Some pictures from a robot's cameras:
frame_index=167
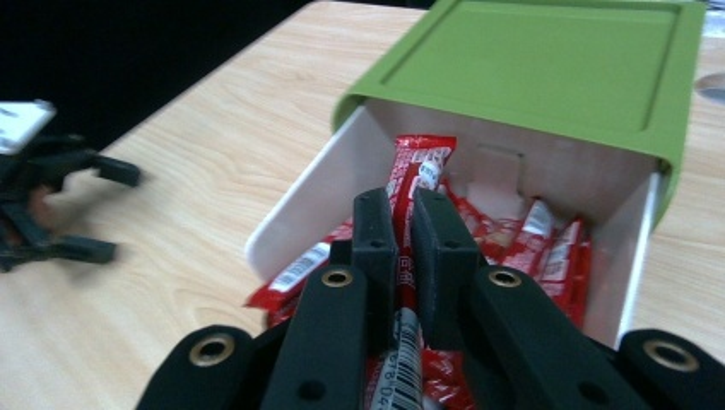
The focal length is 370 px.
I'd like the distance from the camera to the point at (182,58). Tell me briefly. 30.7 inches.
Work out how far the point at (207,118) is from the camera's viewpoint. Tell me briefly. That's 17.5 inches.
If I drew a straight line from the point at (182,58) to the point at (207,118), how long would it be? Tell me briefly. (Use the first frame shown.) Estimated: 17.3 inches.
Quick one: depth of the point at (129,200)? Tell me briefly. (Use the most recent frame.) Somewhere near 14.7 inches.
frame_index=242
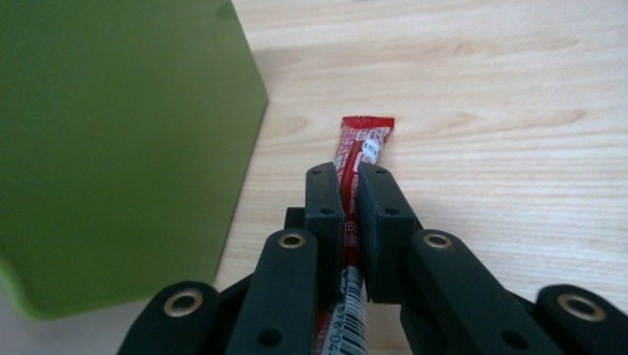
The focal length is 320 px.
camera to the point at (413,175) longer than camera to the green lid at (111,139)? yes
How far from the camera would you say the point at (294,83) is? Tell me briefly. That's 8.2 inches.
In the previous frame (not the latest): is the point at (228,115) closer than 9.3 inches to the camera no
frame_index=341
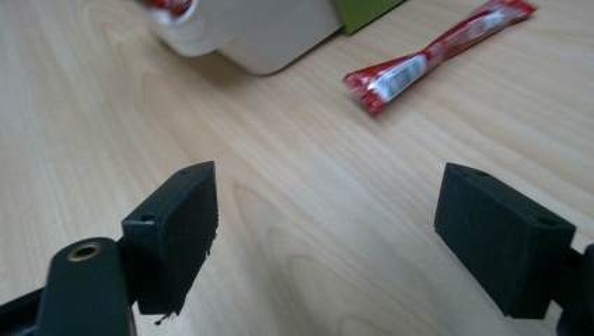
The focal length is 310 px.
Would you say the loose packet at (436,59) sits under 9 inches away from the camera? yes
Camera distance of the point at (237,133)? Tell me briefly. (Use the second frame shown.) Roughly 6.2 inches from the viewpoint.
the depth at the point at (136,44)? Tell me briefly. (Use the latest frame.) Maybe 9.5 inches.
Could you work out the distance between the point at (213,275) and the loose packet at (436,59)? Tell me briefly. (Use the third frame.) They're about 6.2 inches apart.
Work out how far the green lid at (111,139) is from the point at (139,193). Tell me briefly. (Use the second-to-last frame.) They're about 0.7 inches apart.
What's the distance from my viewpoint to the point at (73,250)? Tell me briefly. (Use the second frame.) Somewhere near 2.9 inches.
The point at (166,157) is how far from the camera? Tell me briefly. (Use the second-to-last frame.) Maybe 4.2 inches.
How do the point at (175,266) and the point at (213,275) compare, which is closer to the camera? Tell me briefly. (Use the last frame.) The point at (175,266) is closer to the camera.
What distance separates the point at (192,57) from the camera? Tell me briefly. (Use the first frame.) I'd estimate 31.3 inches.
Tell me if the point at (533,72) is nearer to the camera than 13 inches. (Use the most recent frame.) yes
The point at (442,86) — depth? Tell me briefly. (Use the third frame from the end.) About 7.2 inches.
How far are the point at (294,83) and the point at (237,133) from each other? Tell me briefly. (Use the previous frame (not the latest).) 2.7 inches or so.
